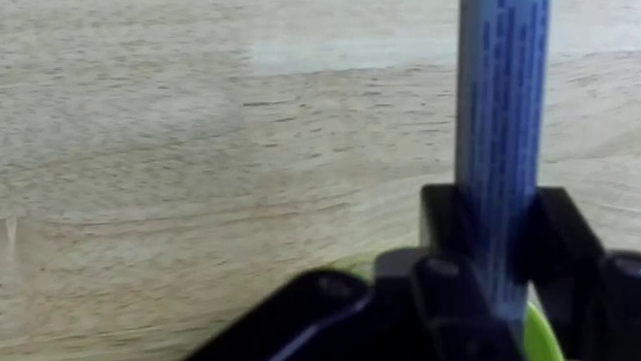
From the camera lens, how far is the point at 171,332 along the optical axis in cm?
32.7

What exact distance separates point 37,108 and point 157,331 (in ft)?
0.34

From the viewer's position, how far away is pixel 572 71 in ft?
1.19

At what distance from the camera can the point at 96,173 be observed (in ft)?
1.05

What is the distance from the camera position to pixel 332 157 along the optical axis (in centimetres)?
34.0

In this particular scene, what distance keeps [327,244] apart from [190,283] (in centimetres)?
6.1

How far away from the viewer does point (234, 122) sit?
0.33 m

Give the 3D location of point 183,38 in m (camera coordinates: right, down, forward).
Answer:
(-0.059, -0.062, 0.329)

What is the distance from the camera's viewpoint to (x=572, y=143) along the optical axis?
1.186 feet

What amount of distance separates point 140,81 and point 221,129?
0.128ft

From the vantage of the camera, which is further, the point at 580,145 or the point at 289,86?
the point at 580,145

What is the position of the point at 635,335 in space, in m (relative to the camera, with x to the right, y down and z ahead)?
(0.044, 0.022, 0.105)

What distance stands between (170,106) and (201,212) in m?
0.05

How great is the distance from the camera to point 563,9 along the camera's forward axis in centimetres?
36.2

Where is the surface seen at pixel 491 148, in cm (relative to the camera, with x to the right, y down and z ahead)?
(3.6, -0.7, 15.8)

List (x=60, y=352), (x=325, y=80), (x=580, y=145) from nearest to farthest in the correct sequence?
(x=60, y=352), (x=325, y=80), (x=580, y=145)

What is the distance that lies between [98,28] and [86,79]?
0.02 meters

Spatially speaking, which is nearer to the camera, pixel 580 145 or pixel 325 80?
pixel 325 80

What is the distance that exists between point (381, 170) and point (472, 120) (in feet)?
0.61

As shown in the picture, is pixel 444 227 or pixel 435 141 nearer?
pixel 444 227

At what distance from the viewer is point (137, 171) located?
0.33 meters

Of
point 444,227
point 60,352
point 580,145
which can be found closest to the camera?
point 444,227

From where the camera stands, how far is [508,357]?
0.10 m
